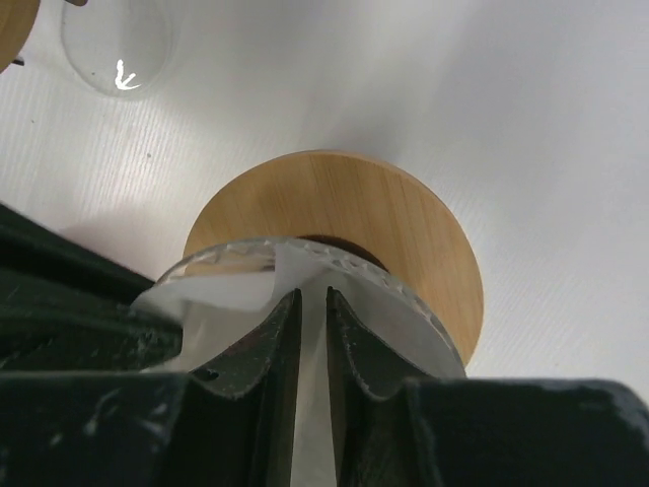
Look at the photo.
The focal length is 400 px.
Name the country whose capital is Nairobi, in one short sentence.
Nairobi is the capital of Kenya.
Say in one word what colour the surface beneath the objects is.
White
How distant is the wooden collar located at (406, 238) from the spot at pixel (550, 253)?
0.193 m
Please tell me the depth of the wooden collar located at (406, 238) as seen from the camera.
0.146 m
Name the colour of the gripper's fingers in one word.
Black
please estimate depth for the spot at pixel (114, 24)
0.271 m
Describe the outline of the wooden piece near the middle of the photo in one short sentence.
It has a round outline.
